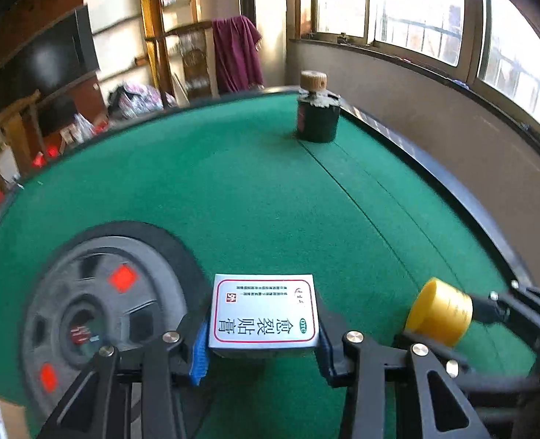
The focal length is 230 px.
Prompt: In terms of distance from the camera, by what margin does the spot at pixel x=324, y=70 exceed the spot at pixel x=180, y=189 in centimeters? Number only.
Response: 104.4

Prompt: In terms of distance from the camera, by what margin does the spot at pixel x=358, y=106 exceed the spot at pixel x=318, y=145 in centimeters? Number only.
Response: 86.2

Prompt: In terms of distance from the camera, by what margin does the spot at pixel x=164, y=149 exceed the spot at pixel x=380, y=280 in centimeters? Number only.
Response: 13.7

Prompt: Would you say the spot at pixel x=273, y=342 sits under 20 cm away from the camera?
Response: yes

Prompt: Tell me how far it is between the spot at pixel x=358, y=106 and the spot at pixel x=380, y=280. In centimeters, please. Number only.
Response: 130.2

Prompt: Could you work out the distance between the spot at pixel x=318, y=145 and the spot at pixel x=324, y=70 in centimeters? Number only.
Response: 138.7

